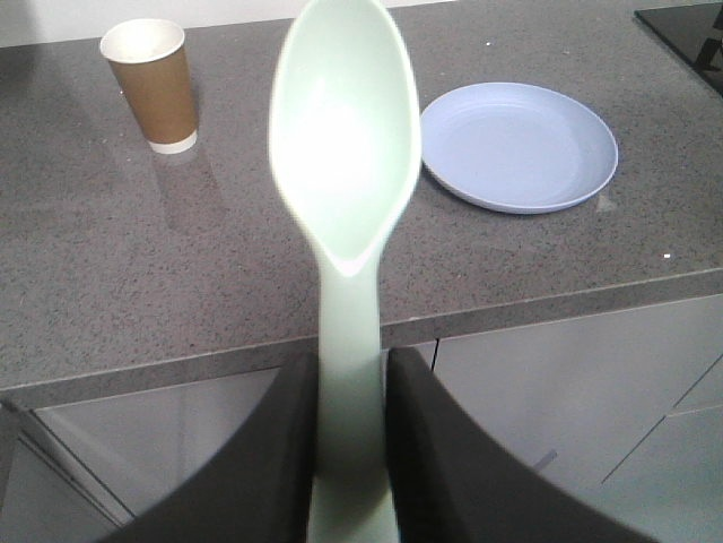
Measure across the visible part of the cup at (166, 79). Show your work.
Real span ≈ 7.5 cm
Edges: (127, 100), (188, 68)
Span in the image = √((188 − 127)² + (100 − 68)²) = 69 px
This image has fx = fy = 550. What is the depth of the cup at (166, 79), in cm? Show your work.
Distance from the camera = focal length × real span / span in the image = 550 × 7.5 / 69 = 59.8 cm
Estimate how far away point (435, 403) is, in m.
0.092
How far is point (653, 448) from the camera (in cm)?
97.9
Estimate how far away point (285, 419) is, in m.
0.087
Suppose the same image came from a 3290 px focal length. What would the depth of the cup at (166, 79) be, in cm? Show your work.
Distance from the camera = focal length × real span / span in the image = 3290 × 7.5 / 69 = 357.6 cm
